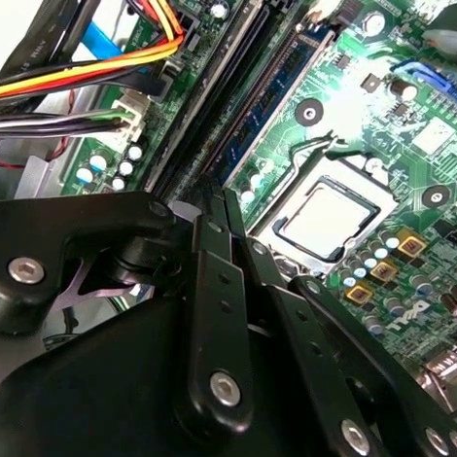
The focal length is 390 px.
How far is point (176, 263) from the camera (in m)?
0.116
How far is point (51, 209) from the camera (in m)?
0.094
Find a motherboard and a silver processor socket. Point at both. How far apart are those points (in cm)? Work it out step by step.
Motherboard: at (349, 136), depth ≈ 16.8 cm
Silver processor socket: at (332, 201), depth ≈ 18.0 cm
Difference across the image ≈ 2.8 cm
Depth difference = 18.0 - 16.8 = 1.2 cm
Straight-line distance = √(difference across the image² + depth difference²) = √(2.8² + 1.2²) = 3.0 cm
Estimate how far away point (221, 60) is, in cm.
14.1
